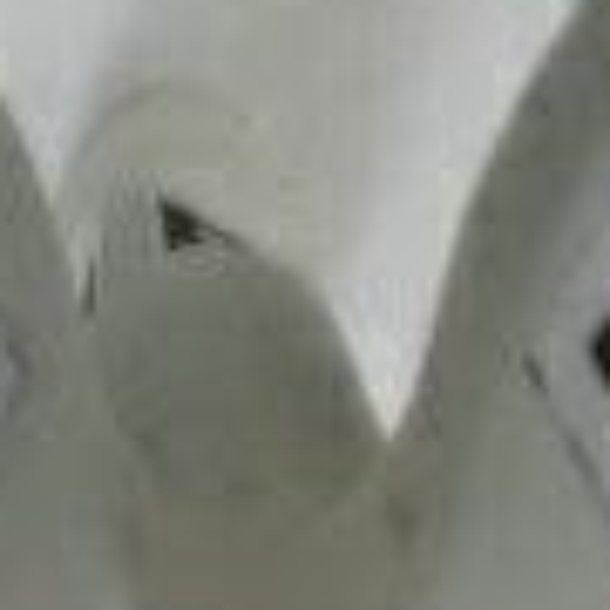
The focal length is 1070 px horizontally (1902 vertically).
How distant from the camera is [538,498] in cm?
6.6

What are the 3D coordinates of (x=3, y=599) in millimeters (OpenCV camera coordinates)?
(-18, 10, 63)

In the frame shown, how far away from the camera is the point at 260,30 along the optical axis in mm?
167

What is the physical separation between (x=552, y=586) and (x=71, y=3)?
0.364 feet

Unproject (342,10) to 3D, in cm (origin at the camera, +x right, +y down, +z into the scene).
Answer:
(0.6, -2.6, 16.9)

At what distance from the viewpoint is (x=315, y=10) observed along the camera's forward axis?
0.552 ft

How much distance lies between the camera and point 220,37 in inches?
6.55

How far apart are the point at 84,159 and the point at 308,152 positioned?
0.036 metres

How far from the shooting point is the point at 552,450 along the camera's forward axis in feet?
0.215

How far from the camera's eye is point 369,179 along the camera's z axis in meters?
0.175

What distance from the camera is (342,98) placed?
172 millimetres

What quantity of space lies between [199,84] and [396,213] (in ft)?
0.112

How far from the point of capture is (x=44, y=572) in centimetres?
6.3

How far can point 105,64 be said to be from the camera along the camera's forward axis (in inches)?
6.43

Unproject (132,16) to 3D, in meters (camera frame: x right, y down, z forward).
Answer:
(-0.026, -0.025, 0.163)
